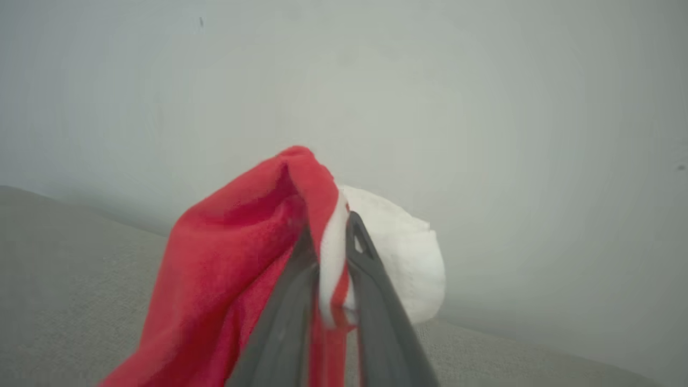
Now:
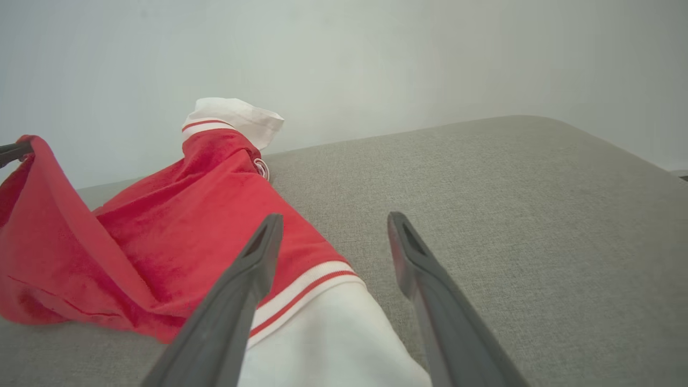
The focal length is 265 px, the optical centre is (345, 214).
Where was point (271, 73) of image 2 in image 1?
[363, 166]
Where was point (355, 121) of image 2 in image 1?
[449, 258]
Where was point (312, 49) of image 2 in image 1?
[433, 158]
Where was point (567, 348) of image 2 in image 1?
out of view
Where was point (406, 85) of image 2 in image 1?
[544, 247]
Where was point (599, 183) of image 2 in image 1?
out of view
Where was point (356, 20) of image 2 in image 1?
[517, 146]
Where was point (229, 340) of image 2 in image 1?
on the gripper
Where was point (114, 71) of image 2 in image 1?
[163, 87]
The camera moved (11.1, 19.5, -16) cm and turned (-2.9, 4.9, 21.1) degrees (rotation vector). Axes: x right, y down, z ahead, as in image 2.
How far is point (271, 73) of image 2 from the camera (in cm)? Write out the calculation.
Same point in image 1: (363, 166)
Lens distortion: small
Corrected for the turn = (363, 166) rotated by (2.9, -4.9, -21.1) degrees = (320, 153)
Parallax in y = 153 - 73 = 80 px
Pixels from centre = 153 - 214 = -61 px
Depth = (focal length * move down - pixels from centre * move ahead) / parallax = (265 * 19.5 - (-61) * (-16)) / 80 = (5167.5 - 976) / 80 = 4191.5 / 80 = 52.4 cm
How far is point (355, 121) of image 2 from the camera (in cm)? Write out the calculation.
Same point in image 1: (449, 258)
Lens distortion: small
Corrected for the turn = (449, 258) rotated by (2.9, -4.9, -21.1) degrees = (430, 209)
Parallax in y = 209 - 121 = 88 px
Pixels from centre = 209 - 214 = -5 px
Depth = (focal length * move down - pixels from centre * move ahead) / parallax = (265 * 19.5 - (-5) * (-16)) / 88 = (5167.5 - 80) / 88 = 5087.5 / 88 = 57.8 cm
